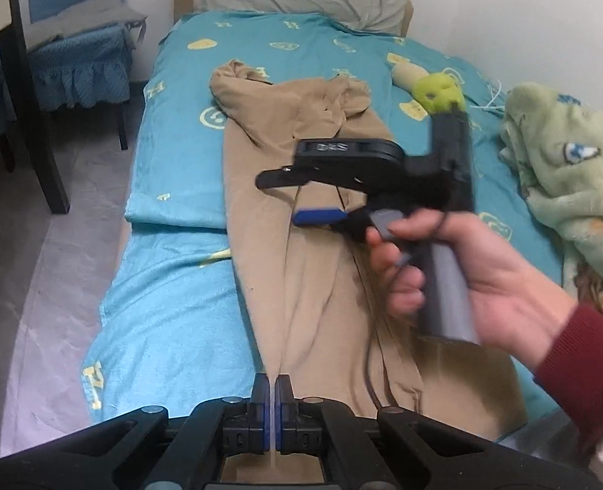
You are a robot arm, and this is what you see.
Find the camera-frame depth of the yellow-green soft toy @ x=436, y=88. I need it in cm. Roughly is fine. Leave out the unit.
67
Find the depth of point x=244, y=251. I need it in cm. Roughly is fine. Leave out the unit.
32
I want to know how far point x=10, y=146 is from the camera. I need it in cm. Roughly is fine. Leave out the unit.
95
